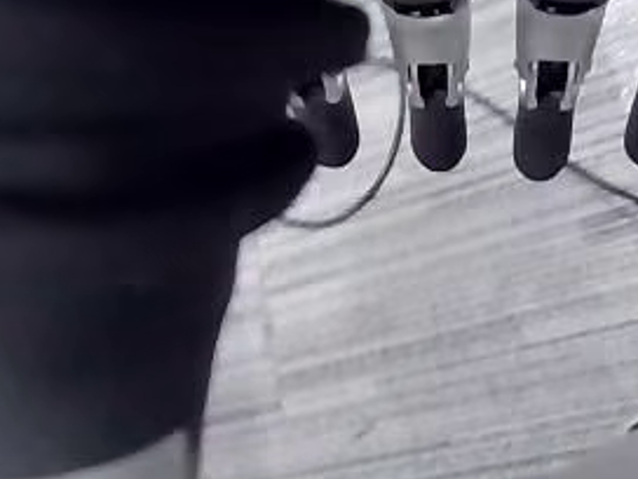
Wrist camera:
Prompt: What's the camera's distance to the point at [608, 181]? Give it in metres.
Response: 0.545 m.

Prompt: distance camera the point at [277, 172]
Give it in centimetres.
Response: 6.3 cm.

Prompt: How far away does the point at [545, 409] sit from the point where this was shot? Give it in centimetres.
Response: 53.9 cm.

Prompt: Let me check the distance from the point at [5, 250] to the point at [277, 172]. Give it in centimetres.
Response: 2.2 cm.

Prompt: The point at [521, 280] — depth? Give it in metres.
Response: 0.563 m.

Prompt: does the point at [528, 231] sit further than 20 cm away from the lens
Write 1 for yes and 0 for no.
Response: 1

